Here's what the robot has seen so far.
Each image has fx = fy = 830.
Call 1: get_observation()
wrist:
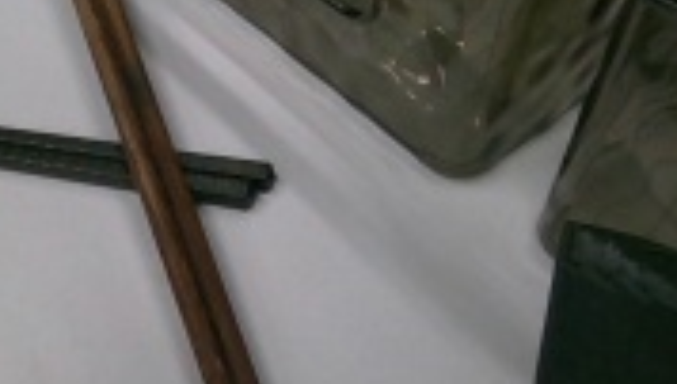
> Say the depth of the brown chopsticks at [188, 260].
19.2 centimeters
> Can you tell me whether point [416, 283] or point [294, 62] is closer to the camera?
point [416, 283]
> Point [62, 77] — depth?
23.9 centimeters
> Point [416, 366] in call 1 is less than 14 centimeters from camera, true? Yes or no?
no
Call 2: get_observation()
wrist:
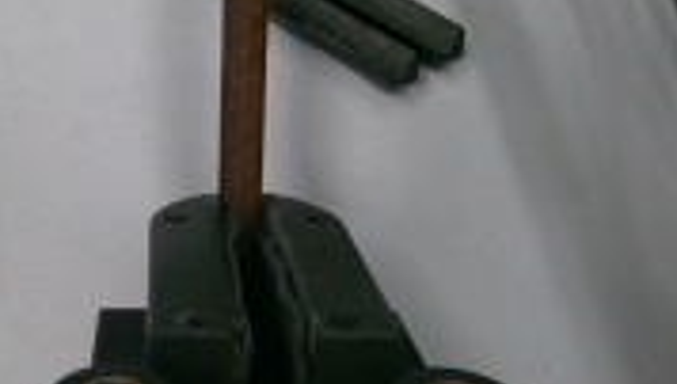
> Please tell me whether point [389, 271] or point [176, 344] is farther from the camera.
point [389, 271]
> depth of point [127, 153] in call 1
21.1 centimeters
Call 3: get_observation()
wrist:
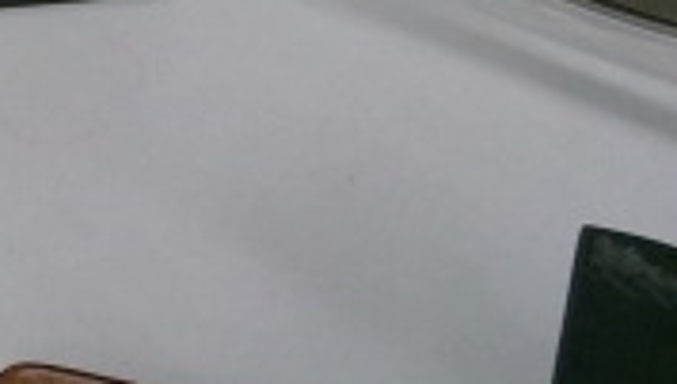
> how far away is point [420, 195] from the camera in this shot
18.1 centimeters
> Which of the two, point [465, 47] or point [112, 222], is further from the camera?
point [465, 47]
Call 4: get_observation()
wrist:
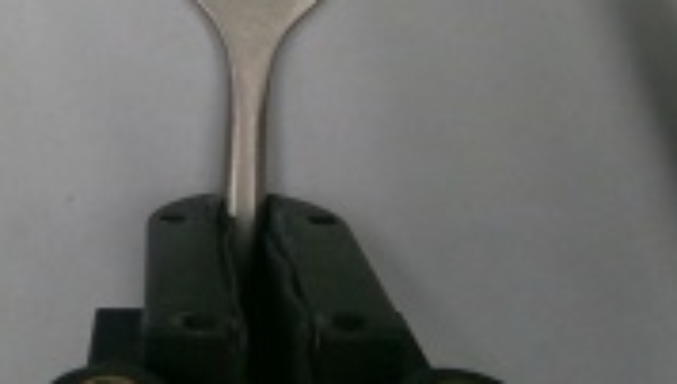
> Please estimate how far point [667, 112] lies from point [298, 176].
4.8 centimeters
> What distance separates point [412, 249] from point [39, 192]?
4.8 centimeters
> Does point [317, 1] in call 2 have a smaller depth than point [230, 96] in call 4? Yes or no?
no
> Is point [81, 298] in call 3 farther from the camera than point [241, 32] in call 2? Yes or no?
yes
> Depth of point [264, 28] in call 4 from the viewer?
10.3 centimeters
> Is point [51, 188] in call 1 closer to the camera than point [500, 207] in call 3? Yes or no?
no
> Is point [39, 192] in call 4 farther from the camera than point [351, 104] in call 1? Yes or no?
no
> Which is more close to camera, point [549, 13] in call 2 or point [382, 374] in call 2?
point [382, 374] in call 2
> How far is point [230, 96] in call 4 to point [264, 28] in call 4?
0.9 centimeters
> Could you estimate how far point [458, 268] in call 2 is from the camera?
12.7 centimeters
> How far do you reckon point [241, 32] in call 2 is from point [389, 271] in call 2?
5.0 centimeters
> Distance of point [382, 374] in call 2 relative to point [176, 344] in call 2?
1.7 centimeters
